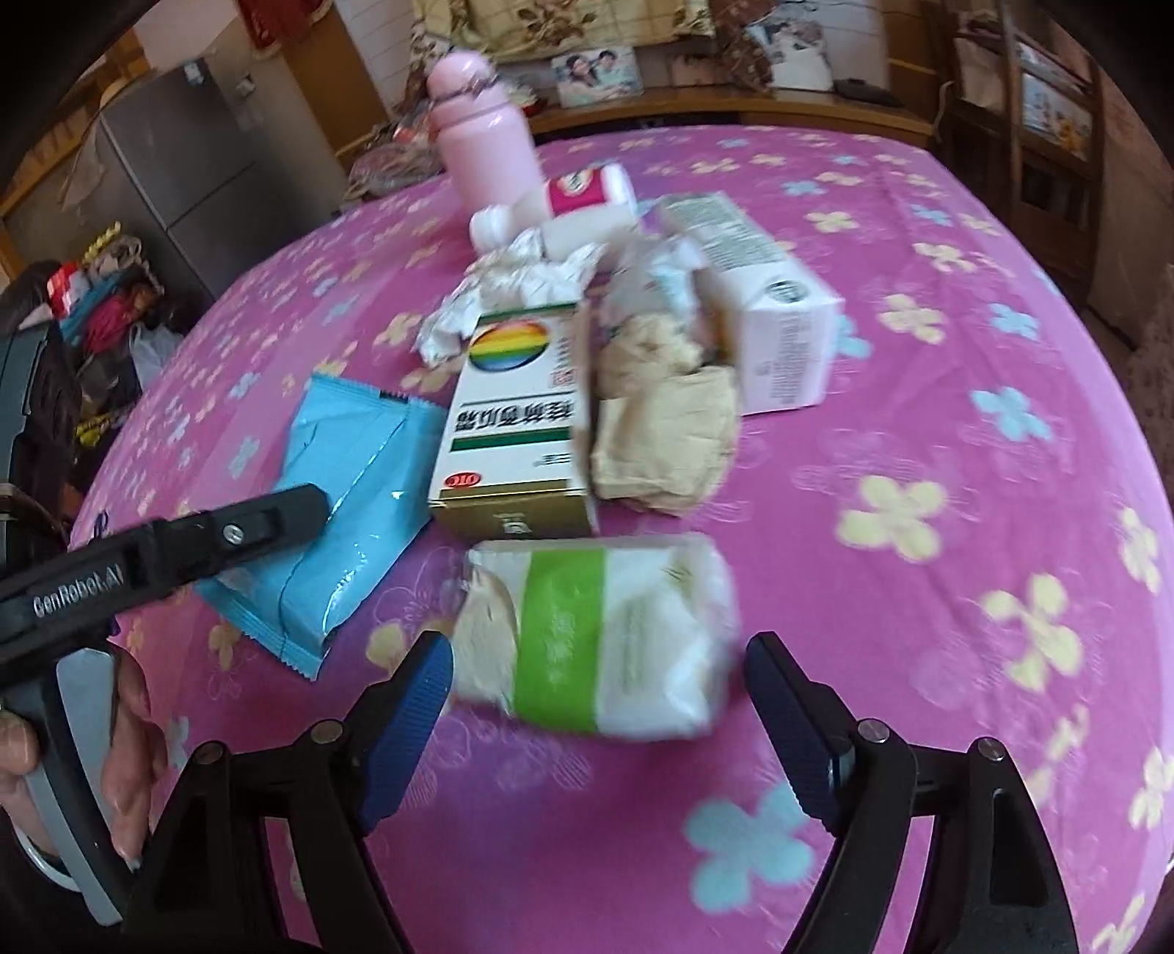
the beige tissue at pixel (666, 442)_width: 4.1 centimeters.
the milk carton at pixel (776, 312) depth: 11.9 centimeters.
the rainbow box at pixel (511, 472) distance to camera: 13.5 centimeters.
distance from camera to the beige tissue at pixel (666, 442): 12.0 centimeters.
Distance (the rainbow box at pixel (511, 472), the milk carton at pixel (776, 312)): 9.5 centimeters.
